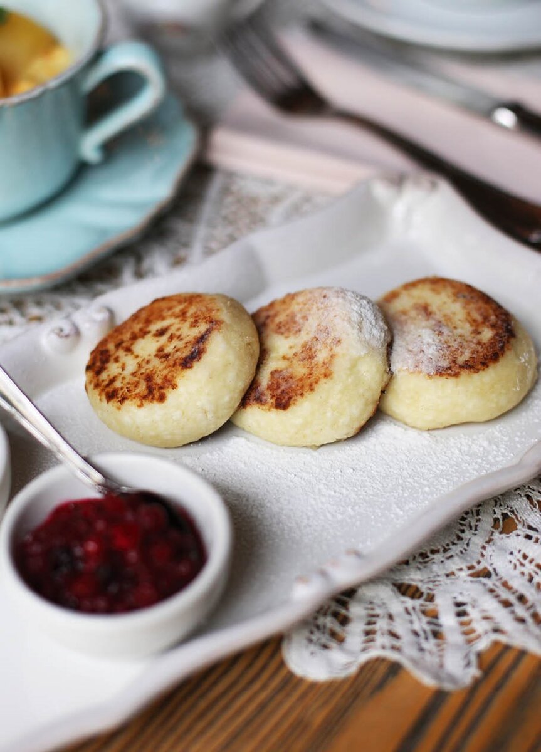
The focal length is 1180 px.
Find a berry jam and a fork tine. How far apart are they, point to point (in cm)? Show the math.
Berry jam: at (111, 553), depth ≈ 33.5 cm
Fork tine: at (265, 63), depth ≈ 62.1 cm
Offset across the image ≈ 21.9 cm
Depth offset = 62.1 − 33.5 = 28.6 cm
Distance = √(offset across the image² + depth offset²) = √(21.9² + 28.6²) = 36.0 cm
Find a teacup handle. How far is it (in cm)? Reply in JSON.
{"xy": [130, 108], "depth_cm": 50.8}
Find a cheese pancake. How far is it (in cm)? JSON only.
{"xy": [173, 369], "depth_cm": 39.2}
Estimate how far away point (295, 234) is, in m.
0.47
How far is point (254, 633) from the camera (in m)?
0.34
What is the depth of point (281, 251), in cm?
46.5
